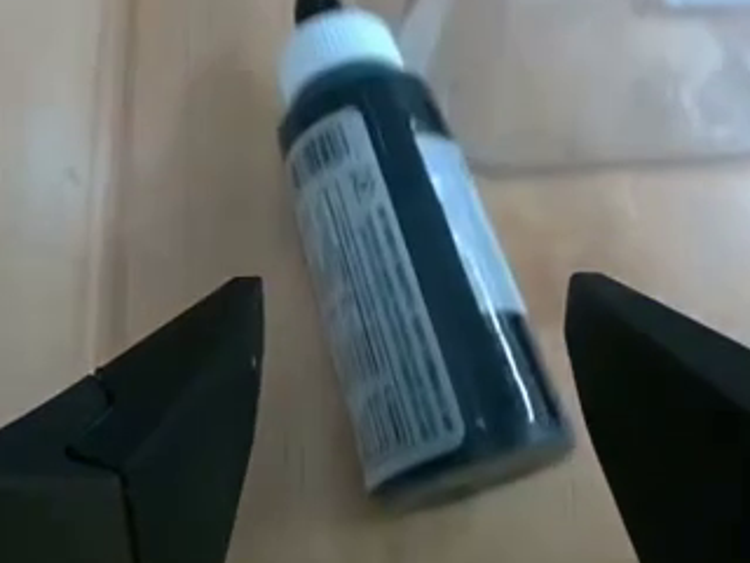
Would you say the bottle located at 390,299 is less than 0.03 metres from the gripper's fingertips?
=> Yes
